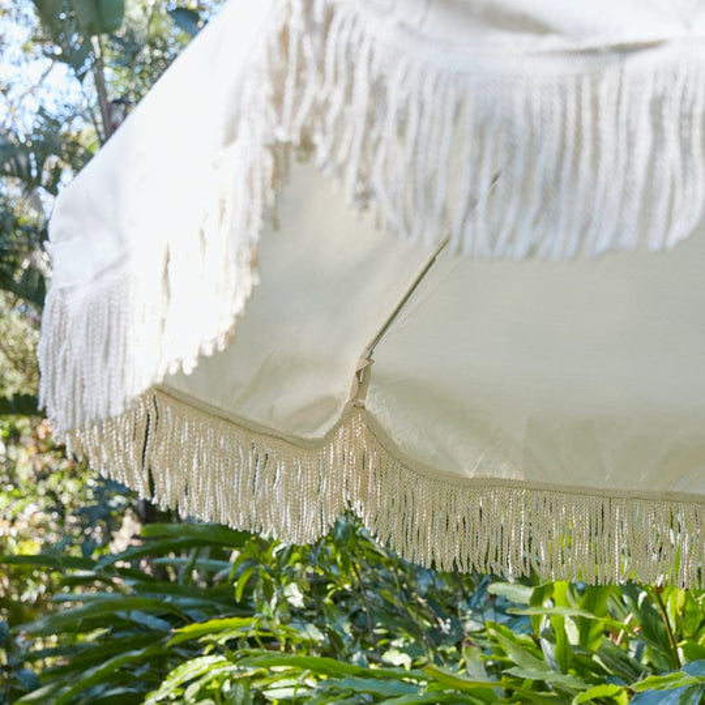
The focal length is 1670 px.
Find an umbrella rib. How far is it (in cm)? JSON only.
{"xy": [404, 300], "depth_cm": 262.6}
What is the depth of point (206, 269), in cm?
194.6
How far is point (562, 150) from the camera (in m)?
1.82
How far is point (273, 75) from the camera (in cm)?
187.1
